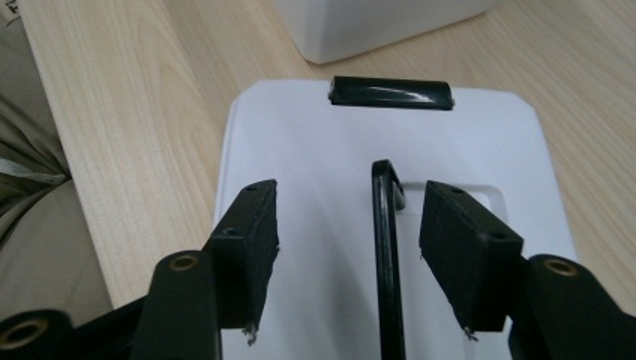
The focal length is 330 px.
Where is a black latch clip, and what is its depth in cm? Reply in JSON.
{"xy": [390, 90], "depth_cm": 18.5}
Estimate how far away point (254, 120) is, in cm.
17.6
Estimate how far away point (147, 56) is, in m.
0.21
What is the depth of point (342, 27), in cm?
18.8
